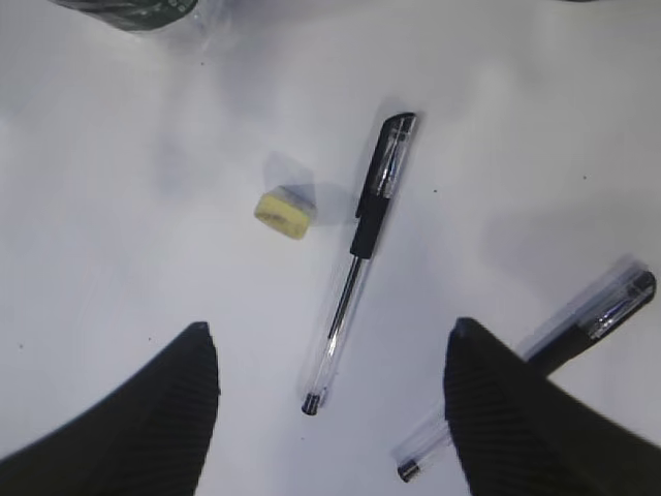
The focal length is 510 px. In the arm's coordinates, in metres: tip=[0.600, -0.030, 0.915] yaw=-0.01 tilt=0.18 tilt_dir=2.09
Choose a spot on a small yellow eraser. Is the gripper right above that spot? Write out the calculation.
Small yellow eraser: at (283, 211)
Where the gripper would land: (345, 213)
Gap right in the picture ≈ -0.024 m
Gap up in the picture ≈ 0.009 m
Picture right, in the arm's axes = (cos(yaw), sin(yaw)) = (cos(-0.01), sin(-0.01)) = (1.000, -0.010)
Picture up, in the arm's axes = (-sin(yaw), cos(yaw)) = (0.010, 1.000)
Move = gap right × picture right + gap up × picture up = -0.024 × (1.000, -0.010) + 0.009 × (0.010, 1.000) = (-0.024, 0.009) m
New position = tip + move = (0.600, -0.030) + (-0.024, 0.009) = (0.576, -0.021) m
Distance to move = √((-0.024)² + 0.009²) = 0.026 m
Lined up (within 0.02 m)? 0.026 ≥ 0.02, so no
